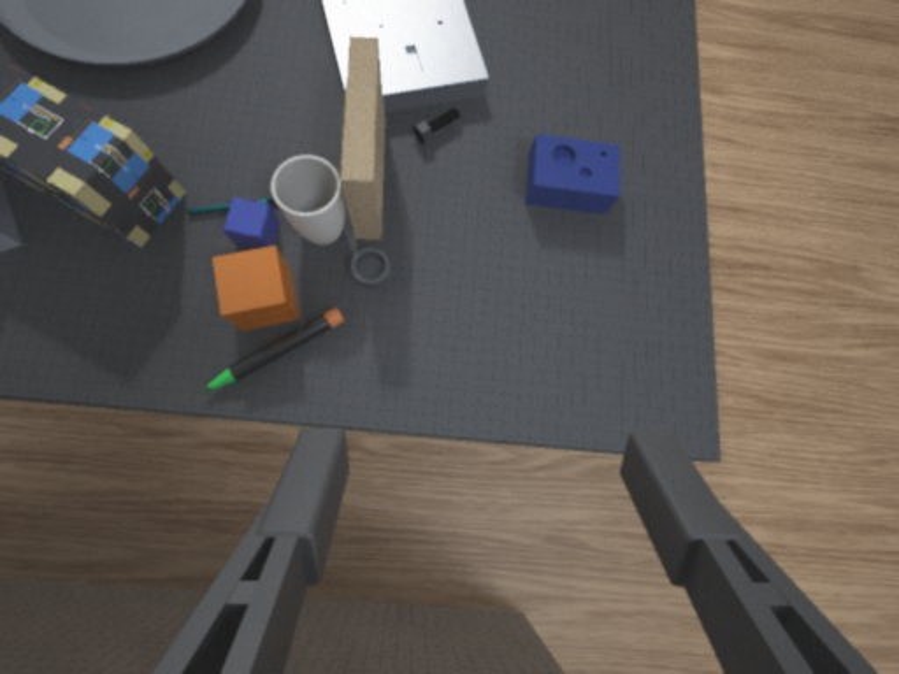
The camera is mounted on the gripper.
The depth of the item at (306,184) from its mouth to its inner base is 6 centimetres.
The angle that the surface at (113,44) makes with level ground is 0°.
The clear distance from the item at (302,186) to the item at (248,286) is 2 centimetres.
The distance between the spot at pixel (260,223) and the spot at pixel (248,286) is 6 centimetres.
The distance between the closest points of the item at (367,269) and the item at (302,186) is 2 centimetres.
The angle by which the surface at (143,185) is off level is 90°.
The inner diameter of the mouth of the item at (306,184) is 4 centimetres.
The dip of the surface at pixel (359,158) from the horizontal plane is 0°.
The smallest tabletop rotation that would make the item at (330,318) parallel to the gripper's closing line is 33°.
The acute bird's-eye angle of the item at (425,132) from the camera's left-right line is 38°.
